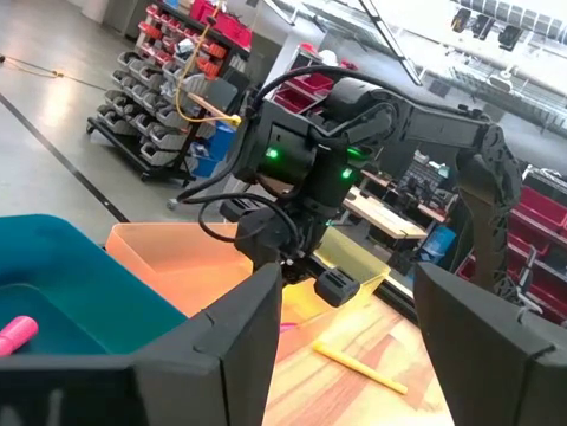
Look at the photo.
How much should the hand move up or down, in its own frame, to line up with the pink marker near [20, 330]? A rough figure will do.
=> Down by 11 centimetres.
Side offset from my fingertips to the pink marker near [20, 330]? A rough figure will do.
=> Left by 22 centimetres.
